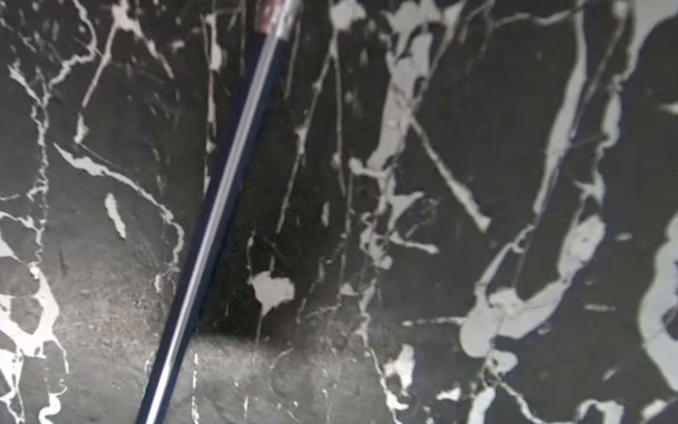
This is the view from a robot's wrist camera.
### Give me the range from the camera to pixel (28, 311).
The distance between the lens and pixel (28, 311) is 11.1cm.

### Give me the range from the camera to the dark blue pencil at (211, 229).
The distance between the lens and the dark blue pencil at (211, 229) is 11.3cm.

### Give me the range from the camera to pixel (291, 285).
The distance between the lens and pixel (291, 285) is 12.3cm.

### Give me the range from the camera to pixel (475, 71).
The distance between the lens and pixel (475, 71) is 11.9cm.

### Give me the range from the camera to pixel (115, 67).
The distance between the lens and pixel (115, 67) is 10.3cm.

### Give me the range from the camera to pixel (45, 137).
The distance between the lens and pixel (45, 137) is 10.3cm.

